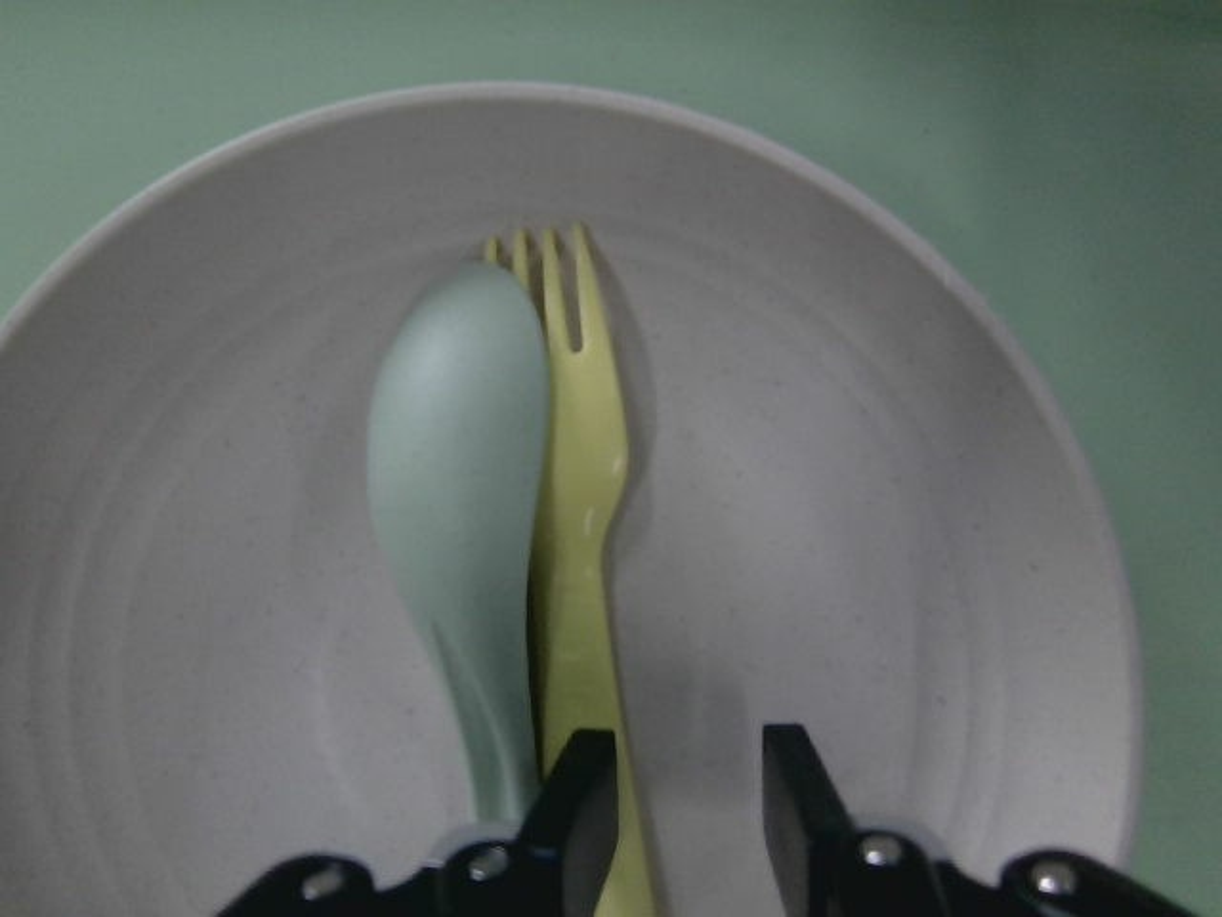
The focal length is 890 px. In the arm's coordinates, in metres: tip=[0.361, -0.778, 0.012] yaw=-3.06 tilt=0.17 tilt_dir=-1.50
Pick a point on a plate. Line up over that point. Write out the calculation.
Plate: at (863, 553)
Spot straight below the gripper: (678, 768)
Gap right in the image: about 0.035 m
Gap up in the image: about 0.040 m
Image right, in the arm's axes = (cos(yaw), sin(yaw)) = (cos(-3.06), sin(-3.06)) = (-0.997, -0.082)
Image up, in the arm's axes = (-sin(yaw), cos(yaw)) = (0.082, -0.997)
Move = gap right * image right + gap up * image up = 0.035 * (-0.997, -0.082) + 0.040 * (0.082, -0.997) = (-0.032, -0.043) m
Goal = tip + move = (0.361, -0.778) + (-0.032, -0.043) = (0.329, -0.821) m
Distance to move = sqrt((-0.032)^2 + (-0.043)^2) = 0.054 m
Lined up to begin with (within 0.02 m)? 0.054 >= 0.02, so no
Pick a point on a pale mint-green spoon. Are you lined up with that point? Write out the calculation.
Pale mint-green spoon: at (461, 392)
Spot straight below the gripper: (678, 768)
Gap right in the image: about -0.036 m
Gap up in the image: about 0.069 m
Image right, in the arm's axes = (cos(yaw), sin(yaw)) = (cos(-3.06), sin(-3.06)) = (-0.997, -0.082)
Image up, in the arm's axes = (-sin(yaw), cos(yaw)) = (0.082, -0.997)
Move = gap right * image right + gap up * image up = -0.036 * (-0.997, -0.082) + 0.069 * (0.082, -0.997) = (0.042, -0.066) m
Goal = tip + move = (0.361, -0.778) + (0.042, -0.066) = (0.403, -0.844) m
Distance to move = sqrt(0.042^2 + (-0.066)^2) = 0.078 m
Lined up (within 0.02 m)? 0.078 >= 0.02, so no
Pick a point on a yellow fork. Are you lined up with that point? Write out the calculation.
Yellow fork: at (587, 449)
Spot straight below the gripper: (678, 768)
Gap right in the image: about -0.016 m
Gap up in the image: about 0.060 m
Image right, in the arm's axes = (cos(yaw), sin(yaw)) = (cos(-3.06), sin(-3.06)) = (-0.997, -0.082)
Image up, in the arm's axes = (-sin(yaw), cos(yaw)) = (0.082, -0.997)
Move = gap right * image right + gap up * image up = -0.016 * (-0.997, -0.082) + 0.060 * (0.082, -0.997) = (0.021, -0.059) m
Goal = tip + move = (0.361, -0.778) + (0.021, -0.059) = (0.382, -0.837) m
Distance to move = sqrt(0.021^2 + (-0.059)^2) = 0.063 m
Lined up (within 0.02 m)? 0.063 >= 0.02, so no
